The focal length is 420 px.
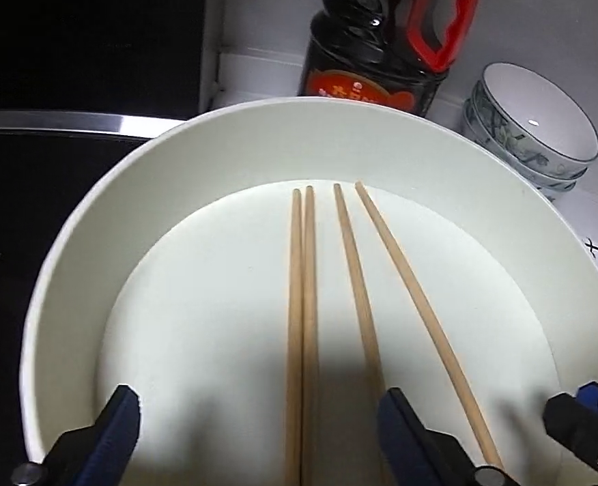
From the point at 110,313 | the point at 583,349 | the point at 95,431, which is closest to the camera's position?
the point at 95,431

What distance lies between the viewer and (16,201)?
248 millimetres

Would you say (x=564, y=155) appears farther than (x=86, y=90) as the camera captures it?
No

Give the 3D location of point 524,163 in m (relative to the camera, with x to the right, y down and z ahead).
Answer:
(0.170, -0.063, 0.279)

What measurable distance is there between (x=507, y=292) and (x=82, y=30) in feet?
1.129

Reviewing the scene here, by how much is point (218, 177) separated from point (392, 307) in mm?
121

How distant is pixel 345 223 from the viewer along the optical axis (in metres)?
0.251

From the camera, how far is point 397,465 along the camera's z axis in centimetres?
9.2

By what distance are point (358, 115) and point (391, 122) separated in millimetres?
22

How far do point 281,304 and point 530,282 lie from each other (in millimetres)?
167

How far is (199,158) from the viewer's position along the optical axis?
0.214 m

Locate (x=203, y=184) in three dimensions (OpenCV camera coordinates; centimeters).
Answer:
(-5.2, -3.3, 22.7)

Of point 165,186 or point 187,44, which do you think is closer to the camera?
point 165,186

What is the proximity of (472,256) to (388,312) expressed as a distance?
84 mm

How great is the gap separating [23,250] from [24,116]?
0.475 feet

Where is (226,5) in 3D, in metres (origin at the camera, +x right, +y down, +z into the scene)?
(-0.057, -0.206, 0.316)

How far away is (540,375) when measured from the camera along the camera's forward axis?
220 millimetres

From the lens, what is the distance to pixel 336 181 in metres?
0.271

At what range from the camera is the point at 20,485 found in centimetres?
5.7

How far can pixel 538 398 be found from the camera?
0.210 meters

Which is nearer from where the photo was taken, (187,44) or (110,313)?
(110,313)

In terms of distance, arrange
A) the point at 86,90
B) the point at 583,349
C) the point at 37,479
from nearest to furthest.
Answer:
the point at 37,479
the point at 583,349
the point at 86,90

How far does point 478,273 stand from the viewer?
257mm
